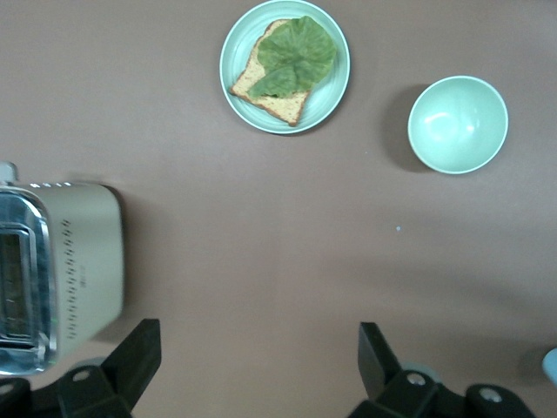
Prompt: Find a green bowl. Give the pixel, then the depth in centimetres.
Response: (458,124), 50.5 centimetres

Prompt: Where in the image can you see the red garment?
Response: I can't find the red garment in this picture.

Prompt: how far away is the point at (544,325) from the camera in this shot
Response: 53.9 centimetres.

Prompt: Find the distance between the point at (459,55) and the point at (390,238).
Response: 29.6 centimetres.

